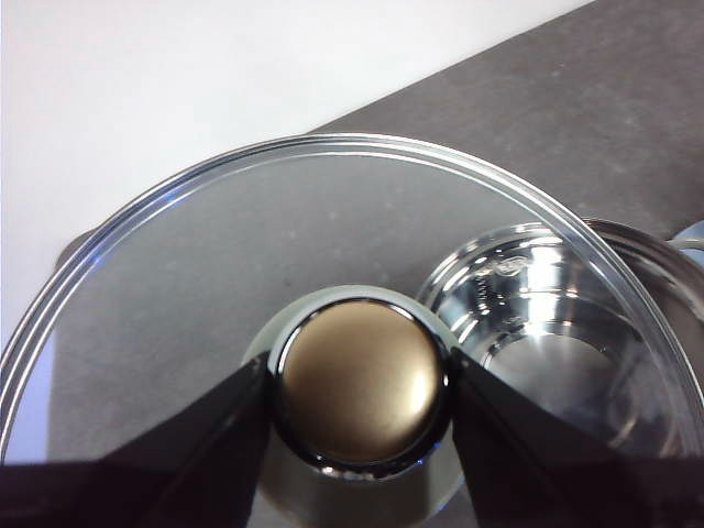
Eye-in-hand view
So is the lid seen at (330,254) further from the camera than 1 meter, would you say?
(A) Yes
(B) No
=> B
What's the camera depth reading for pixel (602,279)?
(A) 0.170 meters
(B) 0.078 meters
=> A
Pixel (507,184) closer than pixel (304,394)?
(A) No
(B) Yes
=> A
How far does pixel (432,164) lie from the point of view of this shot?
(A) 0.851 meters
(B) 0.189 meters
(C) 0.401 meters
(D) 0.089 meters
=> B
